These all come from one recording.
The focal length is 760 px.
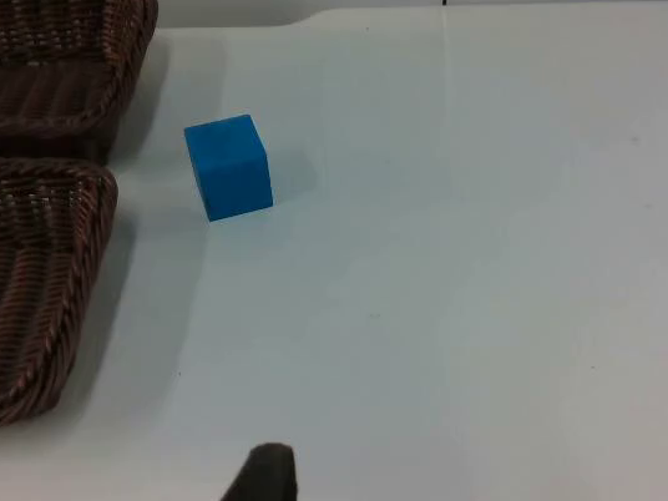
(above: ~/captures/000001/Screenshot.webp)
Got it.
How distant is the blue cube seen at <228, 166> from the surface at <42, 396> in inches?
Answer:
8
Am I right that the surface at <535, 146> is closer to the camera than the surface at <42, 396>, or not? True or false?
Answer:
false
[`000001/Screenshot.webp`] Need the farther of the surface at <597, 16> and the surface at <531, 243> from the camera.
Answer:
surface at <597, 16>
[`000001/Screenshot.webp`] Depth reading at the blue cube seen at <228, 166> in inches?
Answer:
20
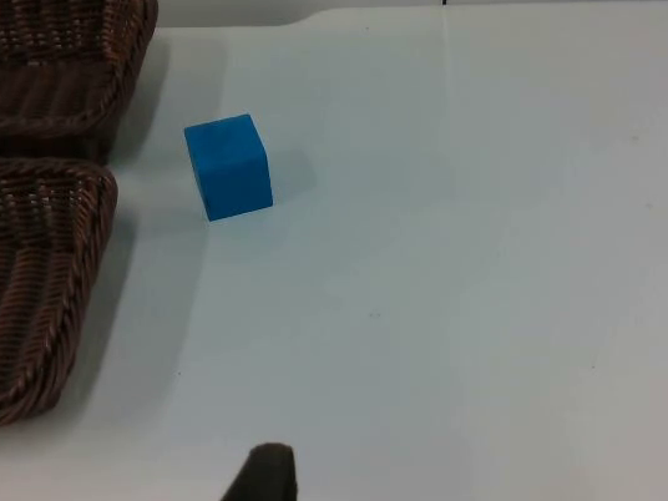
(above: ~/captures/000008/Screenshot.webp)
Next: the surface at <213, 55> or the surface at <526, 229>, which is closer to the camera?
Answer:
surface at <526, 229>
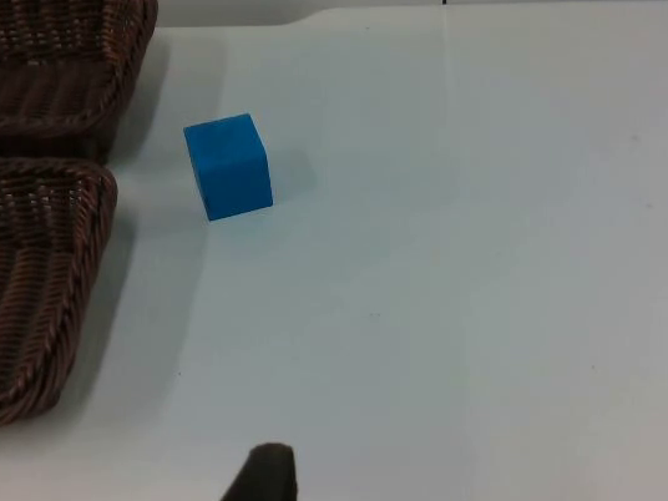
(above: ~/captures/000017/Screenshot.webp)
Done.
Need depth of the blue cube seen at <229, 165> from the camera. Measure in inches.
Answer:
20
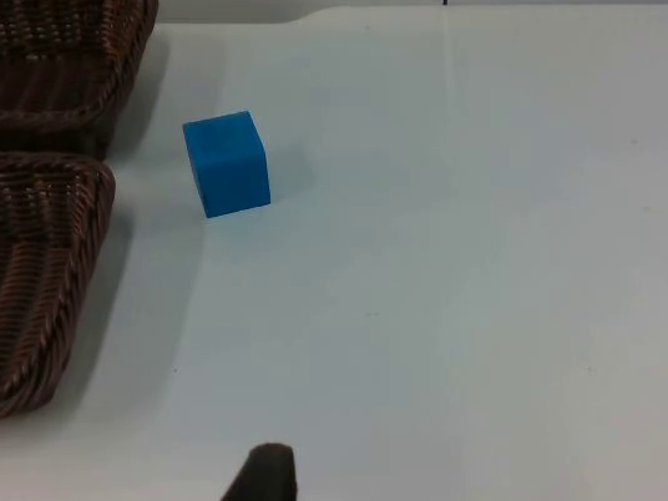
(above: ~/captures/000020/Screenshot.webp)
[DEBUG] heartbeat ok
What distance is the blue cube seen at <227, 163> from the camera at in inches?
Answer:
20
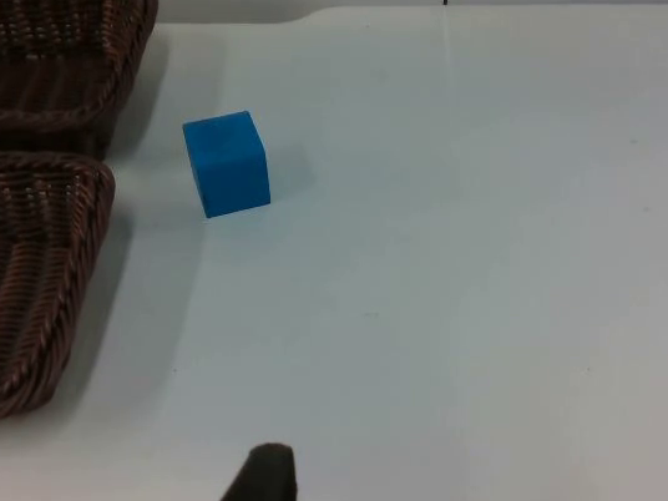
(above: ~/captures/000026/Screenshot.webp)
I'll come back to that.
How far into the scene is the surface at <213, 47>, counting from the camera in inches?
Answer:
27
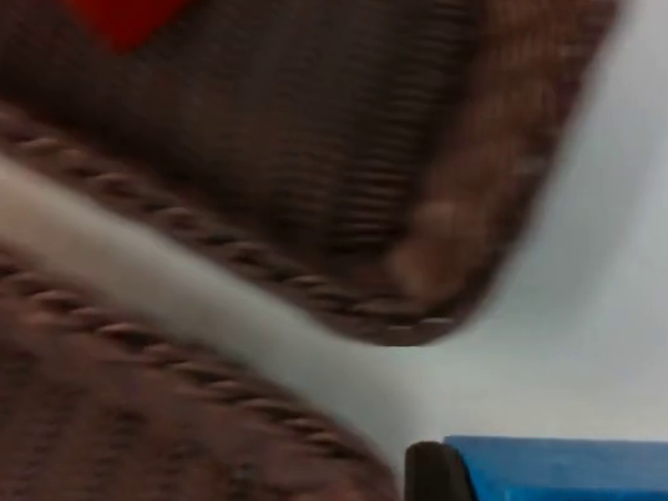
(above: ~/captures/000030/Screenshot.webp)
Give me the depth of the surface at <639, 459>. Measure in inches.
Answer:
4
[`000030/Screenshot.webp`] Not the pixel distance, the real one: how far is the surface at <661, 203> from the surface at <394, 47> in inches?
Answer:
5
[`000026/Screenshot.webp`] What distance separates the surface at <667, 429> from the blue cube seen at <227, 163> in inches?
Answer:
12
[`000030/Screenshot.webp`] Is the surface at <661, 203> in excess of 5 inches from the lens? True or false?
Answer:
true
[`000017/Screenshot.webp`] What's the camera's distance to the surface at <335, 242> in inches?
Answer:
21
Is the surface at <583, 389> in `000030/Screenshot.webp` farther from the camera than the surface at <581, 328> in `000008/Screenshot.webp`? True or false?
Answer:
false
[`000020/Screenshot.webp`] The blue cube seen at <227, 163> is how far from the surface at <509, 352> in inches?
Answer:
9
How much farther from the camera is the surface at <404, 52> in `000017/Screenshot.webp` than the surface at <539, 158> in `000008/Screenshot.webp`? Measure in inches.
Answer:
4
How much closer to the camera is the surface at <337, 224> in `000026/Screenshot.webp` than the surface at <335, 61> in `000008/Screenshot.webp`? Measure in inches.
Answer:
6
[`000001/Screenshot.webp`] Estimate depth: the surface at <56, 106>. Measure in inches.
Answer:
24
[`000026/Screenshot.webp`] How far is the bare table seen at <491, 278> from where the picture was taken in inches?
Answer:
20
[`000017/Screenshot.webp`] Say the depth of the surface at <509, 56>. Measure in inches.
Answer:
27
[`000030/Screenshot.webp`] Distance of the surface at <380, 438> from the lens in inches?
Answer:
11
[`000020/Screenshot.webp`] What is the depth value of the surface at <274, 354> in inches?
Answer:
18
